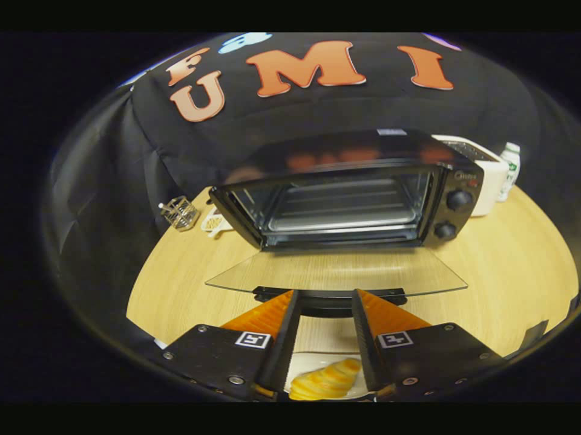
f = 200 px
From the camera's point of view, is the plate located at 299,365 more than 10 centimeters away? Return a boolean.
True

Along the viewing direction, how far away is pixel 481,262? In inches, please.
About 9 inches.

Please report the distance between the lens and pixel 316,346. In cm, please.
About 23 centimeters.

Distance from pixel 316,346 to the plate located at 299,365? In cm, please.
About 5 centimeters.

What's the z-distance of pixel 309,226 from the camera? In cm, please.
About 35 centimeters.

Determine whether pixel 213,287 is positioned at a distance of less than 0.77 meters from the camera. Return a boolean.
True

